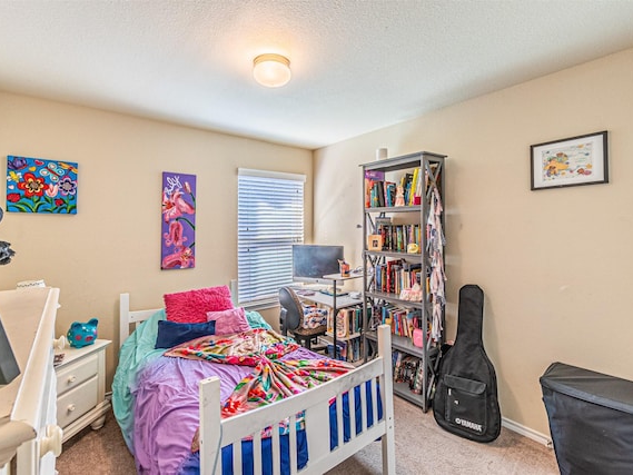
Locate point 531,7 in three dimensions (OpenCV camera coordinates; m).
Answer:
(1.00, -1.08, 1.53)

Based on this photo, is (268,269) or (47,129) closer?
(47,129)

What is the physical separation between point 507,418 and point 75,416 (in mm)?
3092

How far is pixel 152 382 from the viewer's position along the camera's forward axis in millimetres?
1961

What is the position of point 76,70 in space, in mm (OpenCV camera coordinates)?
(-1540, -1068, 2021)

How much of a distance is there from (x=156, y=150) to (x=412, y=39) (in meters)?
2.37

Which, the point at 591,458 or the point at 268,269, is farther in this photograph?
the point at 268,269

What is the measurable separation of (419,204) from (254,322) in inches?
73.1

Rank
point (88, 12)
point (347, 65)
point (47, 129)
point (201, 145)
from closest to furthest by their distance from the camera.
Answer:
point (88, 12), point (347, 65), point (47, 129), point (201, 145)

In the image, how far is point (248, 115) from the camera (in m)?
2.85

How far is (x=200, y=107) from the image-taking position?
105 inches

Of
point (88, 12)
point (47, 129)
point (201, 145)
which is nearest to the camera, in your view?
point (88, 12)

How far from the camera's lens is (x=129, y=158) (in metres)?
2.83

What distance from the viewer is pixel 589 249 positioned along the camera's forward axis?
6.74 feet

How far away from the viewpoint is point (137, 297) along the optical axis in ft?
9.42

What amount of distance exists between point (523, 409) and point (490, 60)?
2387mm

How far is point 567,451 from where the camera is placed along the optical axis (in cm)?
180

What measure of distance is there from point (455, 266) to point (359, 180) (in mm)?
1419

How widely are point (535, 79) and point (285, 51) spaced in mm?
1734

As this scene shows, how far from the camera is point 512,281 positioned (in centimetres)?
239

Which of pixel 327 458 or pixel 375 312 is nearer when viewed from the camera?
pixel 327 458

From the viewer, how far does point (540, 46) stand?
6.09 feet

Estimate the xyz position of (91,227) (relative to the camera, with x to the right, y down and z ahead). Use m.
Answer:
(-1.89, -0.08, 2.65)
